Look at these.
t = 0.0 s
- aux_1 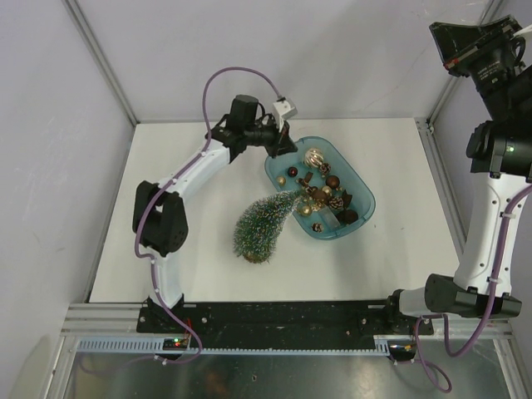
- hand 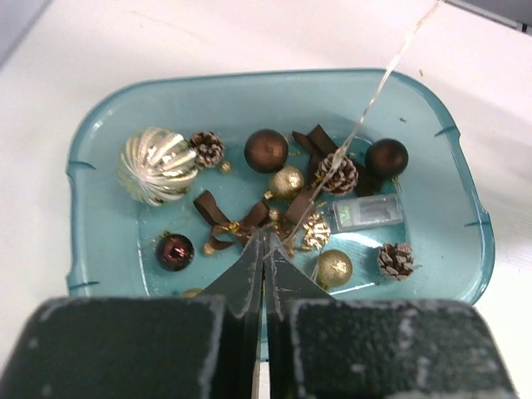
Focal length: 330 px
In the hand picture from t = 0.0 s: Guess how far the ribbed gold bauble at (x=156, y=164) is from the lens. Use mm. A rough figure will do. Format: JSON {"answer_mm": 291}
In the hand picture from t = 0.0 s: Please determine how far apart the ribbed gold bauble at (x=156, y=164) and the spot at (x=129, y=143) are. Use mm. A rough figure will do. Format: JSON {"answer_mm": 33}
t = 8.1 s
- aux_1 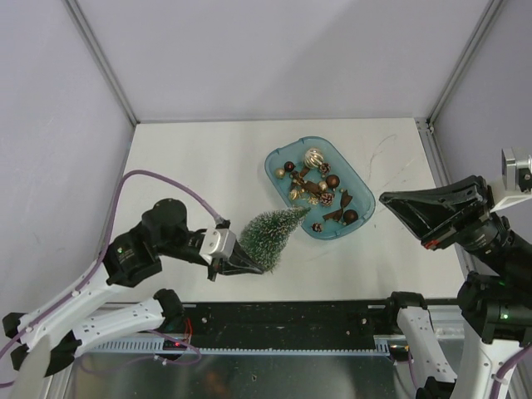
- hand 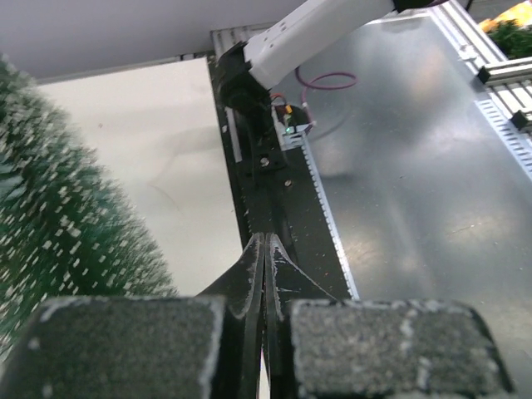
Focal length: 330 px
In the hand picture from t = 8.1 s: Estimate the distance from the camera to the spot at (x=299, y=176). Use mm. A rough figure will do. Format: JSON {"answer_mm": 541}
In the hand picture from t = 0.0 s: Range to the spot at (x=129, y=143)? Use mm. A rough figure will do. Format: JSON {"answer_mm": 294}
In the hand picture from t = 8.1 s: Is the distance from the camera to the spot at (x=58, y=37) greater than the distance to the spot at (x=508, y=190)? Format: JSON {"answer": true}
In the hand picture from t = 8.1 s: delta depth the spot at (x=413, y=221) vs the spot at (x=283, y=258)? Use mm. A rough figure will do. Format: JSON {"answer_mm": 384}
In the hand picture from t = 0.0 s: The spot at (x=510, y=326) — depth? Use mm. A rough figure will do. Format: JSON {"answer_mm": 367}
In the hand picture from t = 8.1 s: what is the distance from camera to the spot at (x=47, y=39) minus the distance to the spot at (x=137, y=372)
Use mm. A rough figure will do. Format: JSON {"answer_mm": 650}
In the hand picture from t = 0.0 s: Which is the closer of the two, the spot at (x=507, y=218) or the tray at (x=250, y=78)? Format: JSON {"answer": "tray at (x=250, y=78)"}
